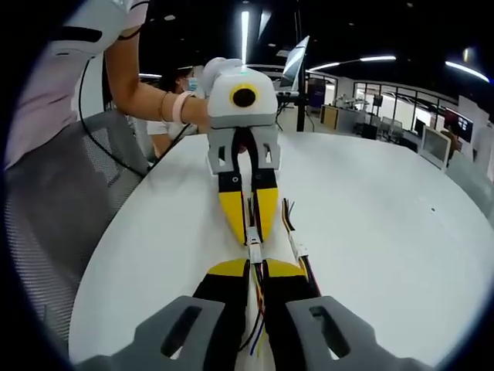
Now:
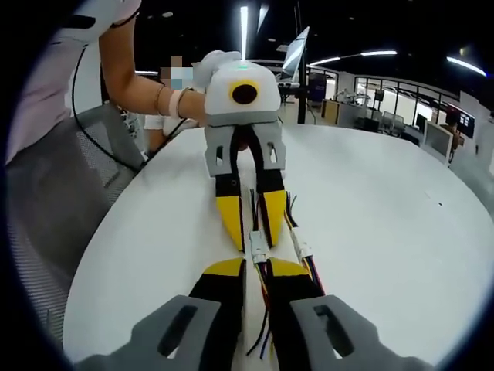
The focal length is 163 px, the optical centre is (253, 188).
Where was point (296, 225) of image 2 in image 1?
[293, 228]
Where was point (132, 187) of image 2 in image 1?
[138, 191]
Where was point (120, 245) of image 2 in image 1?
[127, 246]
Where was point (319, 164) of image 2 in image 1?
[317, 171]
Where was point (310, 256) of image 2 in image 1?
[306, 257]
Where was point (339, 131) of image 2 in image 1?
[337, 138]
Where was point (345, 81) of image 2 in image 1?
[344, 86]
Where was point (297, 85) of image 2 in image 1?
[296, 94]
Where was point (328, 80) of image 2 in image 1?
[327, 85]
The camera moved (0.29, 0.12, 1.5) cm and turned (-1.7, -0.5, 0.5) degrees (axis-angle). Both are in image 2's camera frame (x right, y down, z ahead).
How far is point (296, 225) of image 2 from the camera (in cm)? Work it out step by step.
Same point in image 1: (293, 228)
Lens distortion: small
Without the rotation = (293, 228) rotated by (1.7, 0.5, -0.5) degrees = (295, 223)
Disparity in y = 223 − 225 = -2 px, too small to triangulate
Depth by eye ≈ 15.6 cm
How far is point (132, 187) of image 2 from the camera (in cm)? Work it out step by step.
Same point in image 1: (138, 191)
Lens distortion: too large to triangulate
Depth by eye ≈ 22.4 cm
